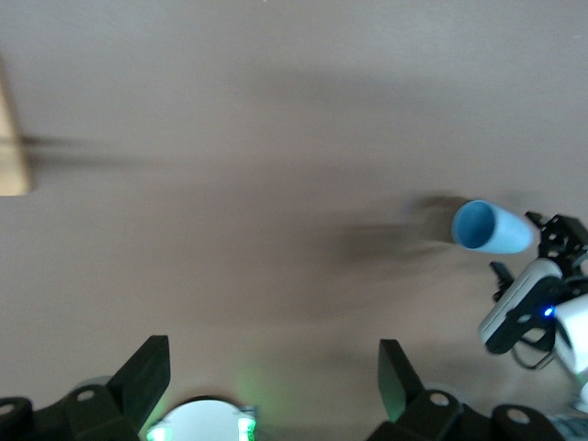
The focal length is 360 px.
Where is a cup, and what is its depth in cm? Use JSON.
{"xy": [482, 227], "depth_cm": 54.9}
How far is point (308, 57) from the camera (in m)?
0.424
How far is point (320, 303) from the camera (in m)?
0.601
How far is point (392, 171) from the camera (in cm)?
51.8
